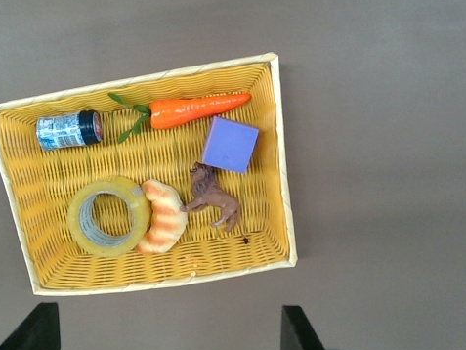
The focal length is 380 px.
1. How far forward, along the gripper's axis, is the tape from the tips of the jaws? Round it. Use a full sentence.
Depth-wise, along the approach, the tape lies in front of the fingers by 38cm.
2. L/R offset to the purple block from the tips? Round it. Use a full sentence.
To be in line with the purple block, the fingertips should slide 6cm to the right.
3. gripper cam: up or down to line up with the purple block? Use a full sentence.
In the wrist camera frame, the gripper points at the purple block by going up.
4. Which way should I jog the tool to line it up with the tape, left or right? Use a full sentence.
From the hand's current position, the tape is to the left.
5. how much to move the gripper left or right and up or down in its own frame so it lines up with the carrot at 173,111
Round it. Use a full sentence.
The alignment correction needed for the carrot at 173,111 in the gripper's frame is 2cm to the left and 11cm up.
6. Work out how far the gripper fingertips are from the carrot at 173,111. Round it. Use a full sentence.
Distance from the claw tips to the carrot at 173,111 is estimated at 38cm.
